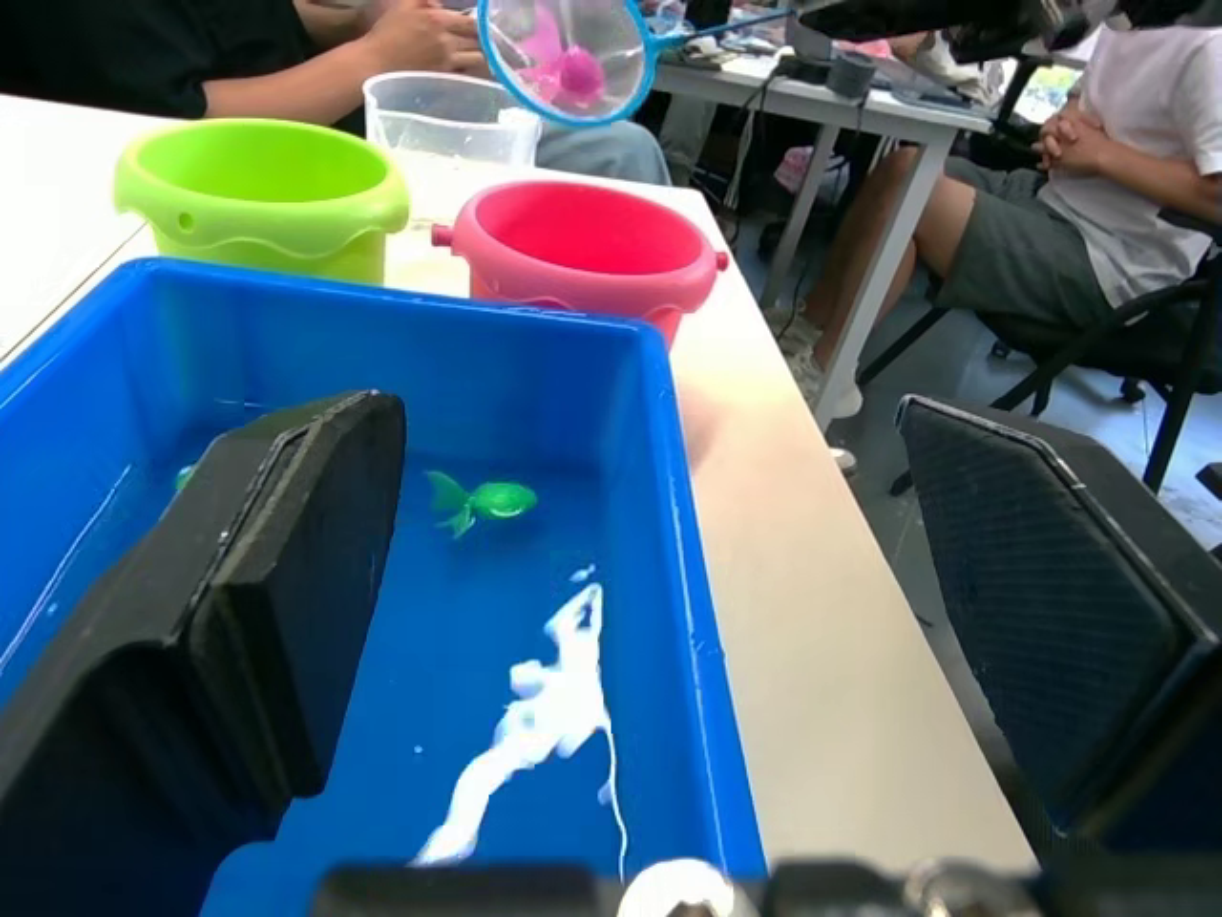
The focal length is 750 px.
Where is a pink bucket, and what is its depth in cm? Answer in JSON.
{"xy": [569, 247], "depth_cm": 38.6}
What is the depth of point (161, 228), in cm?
28.2
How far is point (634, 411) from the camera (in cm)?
26.3
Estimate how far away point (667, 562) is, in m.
0.195
